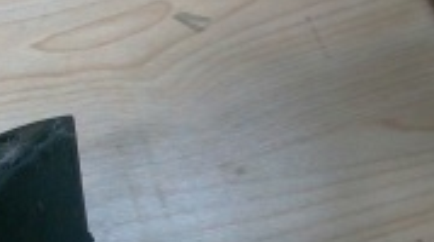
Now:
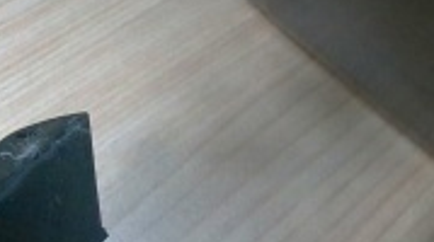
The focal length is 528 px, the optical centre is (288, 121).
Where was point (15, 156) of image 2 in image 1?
on the gripper
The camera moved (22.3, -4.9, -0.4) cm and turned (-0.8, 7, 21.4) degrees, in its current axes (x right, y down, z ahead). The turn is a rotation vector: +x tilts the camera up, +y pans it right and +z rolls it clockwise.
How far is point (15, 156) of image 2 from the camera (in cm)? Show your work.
Match in image 1: it moves with the camera, so can't triangulate
Depth by eye ~ 7.4 cm
